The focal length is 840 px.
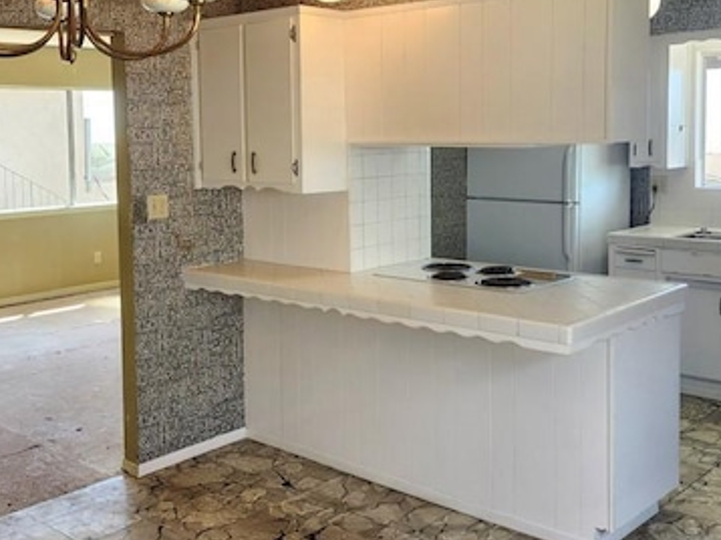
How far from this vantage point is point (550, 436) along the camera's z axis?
332 centimetres

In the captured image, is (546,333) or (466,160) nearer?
(546,333)

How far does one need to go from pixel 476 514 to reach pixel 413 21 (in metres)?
2.04

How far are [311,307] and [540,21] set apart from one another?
1506mm

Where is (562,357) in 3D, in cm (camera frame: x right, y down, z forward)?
(75, 32, 325)

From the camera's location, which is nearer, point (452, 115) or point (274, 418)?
point (452, 115)

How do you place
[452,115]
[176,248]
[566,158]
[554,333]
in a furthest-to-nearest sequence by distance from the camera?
[566,158] > [176,248] > [452,115] > [554,333]

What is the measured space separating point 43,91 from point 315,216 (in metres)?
5.35

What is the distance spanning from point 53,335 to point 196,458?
124 inches

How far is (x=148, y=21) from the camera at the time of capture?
3.82 m

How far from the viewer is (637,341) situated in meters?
3.29

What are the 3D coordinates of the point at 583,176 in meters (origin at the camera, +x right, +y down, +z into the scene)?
(1.32, -0.57, 5.11)

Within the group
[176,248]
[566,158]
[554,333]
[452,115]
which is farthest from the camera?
[566,158]

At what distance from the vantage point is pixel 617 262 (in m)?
5.29

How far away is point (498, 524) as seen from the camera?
3.51 meters

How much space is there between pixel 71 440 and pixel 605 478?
2747 mm

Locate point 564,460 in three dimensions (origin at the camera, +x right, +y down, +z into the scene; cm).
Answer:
(75, 70, 329)

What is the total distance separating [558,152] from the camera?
5.04 m

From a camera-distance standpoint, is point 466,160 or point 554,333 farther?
point 466,160

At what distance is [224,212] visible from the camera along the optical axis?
425cm

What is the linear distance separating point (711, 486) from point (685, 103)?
277cm

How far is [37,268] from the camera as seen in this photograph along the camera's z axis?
8.20m

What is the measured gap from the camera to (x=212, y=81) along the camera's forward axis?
155 inches
